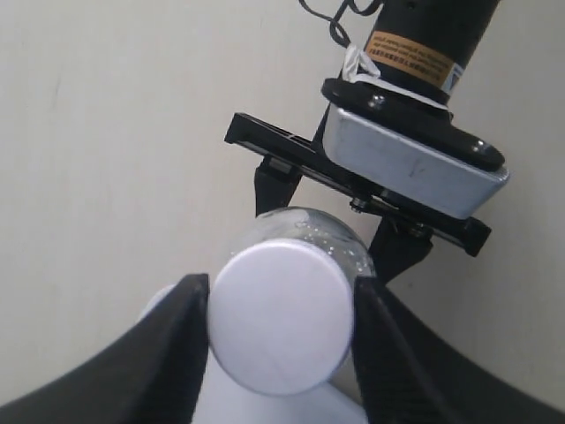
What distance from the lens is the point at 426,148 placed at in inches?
6.52

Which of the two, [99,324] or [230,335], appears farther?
[99,324]

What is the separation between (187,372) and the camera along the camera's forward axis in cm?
10.2

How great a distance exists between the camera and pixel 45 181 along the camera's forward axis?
0.399 metres

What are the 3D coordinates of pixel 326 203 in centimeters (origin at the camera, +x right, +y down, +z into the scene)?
(3.6, 0.9, 34.5)

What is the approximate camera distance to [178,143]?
379 mm

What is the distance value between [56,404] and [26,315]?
1.233 ft

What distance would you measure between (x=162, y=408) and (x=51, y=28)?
0.439 metres

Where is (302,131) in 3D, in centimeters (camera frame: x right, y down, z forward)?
(1.8, -5.1, 35.9)

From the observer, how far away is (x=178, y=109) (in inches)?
15.12

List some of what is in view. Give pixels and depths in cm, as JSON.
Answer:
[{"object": "bottle cap", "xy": [283, 318], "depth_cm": 10.7}]

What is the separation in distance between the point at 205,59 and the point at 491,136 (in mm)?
245

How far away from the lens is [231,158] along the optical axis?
367mm

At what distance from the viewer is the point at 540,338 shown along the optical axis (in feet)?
0.987

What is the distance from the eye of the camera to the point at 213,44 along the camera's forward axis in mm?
388

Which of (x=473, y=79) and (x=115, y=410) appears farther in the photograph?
(x=473, y=79)

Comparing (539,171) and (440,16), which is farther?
(539,171)

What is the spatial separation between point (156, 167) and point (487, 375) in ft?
1.116
